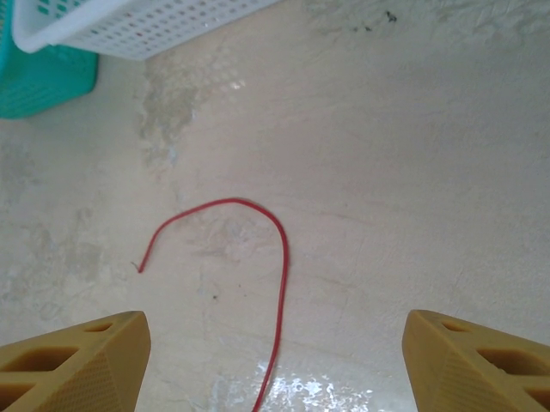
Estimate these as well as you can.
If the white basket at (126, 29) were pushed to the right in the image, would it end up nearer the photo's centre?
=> yes
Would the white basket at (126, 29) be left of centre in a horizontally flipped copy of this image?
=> no
